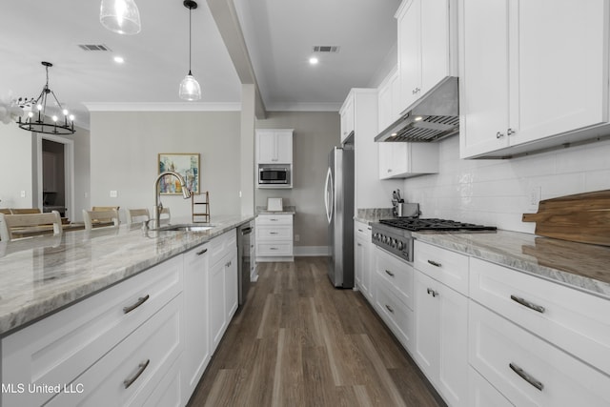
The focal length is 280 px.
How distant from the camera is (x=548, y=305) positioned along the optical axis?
801 millimetres

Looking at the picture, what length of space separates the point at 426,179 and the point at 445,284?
5.11ft

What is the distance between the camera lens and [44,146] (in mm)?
7559

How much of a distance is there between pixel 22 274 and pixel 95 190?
5641 millimetres

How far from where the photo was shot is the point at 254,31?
3053 millimetres

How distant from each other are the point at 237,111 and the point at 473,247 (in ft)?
16.5

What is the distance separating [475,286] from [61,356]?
1.34 metres

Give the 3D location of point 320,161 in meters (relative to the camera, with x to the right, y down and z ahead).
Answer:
(0.30, -0.80, 5.26)

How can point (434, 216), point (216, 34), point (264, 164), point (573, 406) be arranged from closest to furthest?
point (573, 406) → point (434, 216) → point (216, 34) → point (264, 164)

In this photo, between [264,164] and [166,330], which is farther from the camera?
[264,164]

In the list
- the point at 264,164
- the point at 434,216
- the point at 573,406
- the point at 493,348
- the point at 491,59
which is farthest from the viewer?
the point at 264,164

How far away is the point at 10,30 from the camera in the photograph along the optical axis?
119 inches

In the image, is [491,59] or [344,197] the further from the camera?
[344,197]

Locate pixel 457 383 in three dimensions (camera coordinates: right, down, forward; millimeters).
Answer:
(685, 806, 1240)

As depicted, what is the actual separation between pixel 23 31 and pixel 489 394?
503 centimetres

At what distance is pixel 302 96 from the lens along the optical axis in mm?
4918

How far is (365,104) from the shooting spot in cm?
320

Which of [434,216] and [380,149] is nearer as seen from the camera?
[434,216]

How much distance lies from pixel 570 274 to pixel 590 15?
886 millimetres

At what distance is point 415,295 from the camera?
66.5 inches

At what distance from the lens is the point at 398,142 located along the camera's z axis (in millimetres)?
2689

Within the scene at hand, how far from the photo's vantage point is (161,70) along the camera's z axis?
12.9 feet

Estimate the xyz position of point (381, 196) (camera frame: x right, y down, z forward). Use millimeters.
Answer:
(894, -78, 3229)
